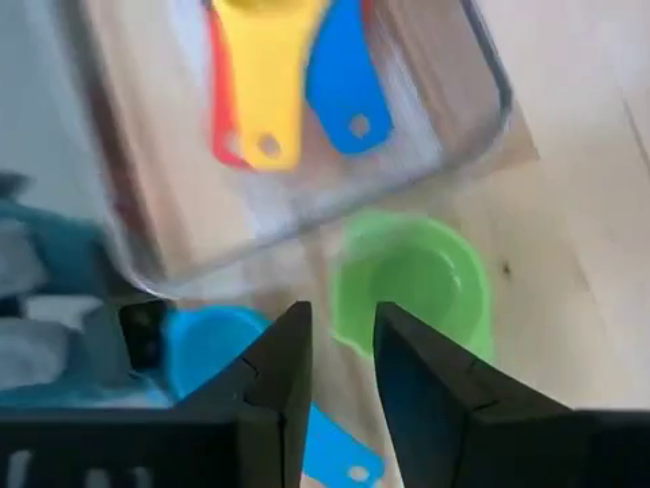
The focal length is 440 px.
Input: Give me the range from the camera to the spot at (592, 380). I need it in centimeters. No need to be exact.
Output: About 22 centimeters.
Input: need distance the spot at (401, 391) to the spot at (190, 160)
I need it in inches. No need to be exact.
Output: About 9 inches.
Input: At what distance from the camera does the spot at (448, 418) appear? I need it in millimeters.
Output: About 65 millimeters.
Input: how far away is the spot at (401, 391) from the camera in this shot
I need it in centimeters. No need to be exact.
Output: About 8 centimeters.
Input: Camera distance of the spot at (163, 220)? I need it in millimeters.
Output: About 276 millimeters.
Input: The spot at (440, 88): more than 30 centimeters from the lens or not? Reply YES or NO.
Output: NO.
